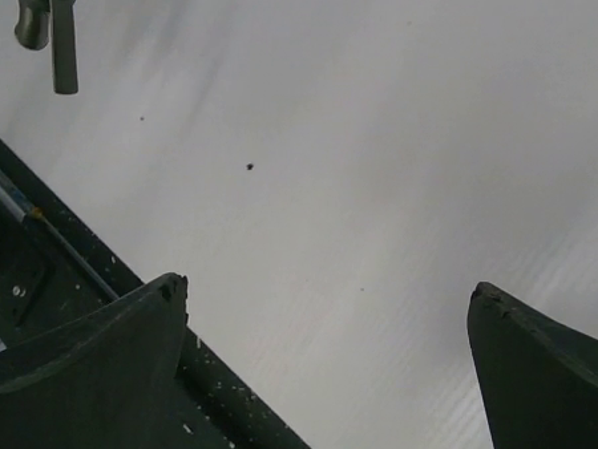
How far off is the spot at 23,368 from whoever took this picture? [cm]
roughly 8.3 centimetres
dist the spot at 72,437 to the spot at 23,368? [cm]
roughly 1.5 centimetres
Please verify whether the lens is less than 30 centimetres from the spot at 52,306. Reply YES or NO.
NO
